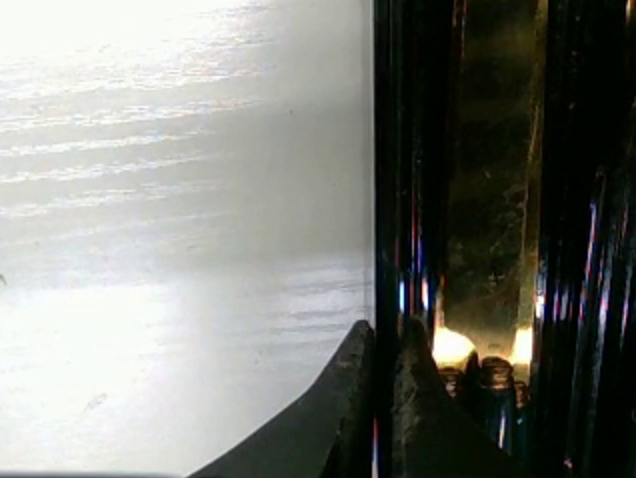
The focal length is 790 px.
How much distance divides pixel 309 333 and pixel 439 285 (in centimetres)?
3.4

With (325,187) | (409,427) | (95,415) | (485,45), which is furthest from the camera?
(95,415)

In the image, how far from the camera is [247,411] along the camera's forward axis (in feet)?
0.61

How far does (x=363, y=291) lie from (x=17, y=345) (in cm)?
7.6

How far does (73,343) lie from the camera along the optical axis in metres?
0.18

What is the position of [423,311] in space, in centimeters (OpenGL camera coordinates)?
(2.2, -1.5, -16.3)

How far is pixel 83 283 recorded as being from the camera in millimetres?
173

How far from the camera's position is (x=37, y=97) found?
159mm

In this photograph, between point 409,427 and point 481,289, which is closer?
point 409,427

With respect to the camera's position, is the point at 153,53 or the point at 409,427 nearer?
the point at 409,427

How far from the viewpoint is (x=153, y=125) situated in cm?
16.1

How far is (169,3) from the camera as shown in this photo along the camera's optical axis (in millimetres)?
152

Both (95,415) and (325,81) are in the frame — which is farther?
(95,415)

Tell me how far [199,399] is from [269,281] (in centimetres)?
3.4

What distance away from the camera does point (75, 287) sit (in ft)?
0.57

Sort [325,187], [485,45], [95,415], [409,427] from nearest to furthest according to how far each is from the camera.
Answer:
[409,427], [485,45], [325,187], [95,415]

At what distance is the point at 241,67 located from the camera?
0.513 ft

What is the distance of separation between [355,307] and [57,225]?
0.06m

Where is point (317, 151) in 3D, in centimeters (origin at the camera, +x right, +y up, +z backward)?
(0.0, 1.8, -16.2)

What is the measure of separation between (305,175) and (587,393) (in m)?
0.08

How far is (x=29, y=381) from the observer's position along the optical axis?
0.18 meters

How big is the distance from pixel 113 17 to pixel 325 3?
1.56 inches

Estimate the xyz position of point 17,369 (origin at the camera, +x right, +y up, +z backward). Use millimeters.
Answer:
(-65, -29, -181)
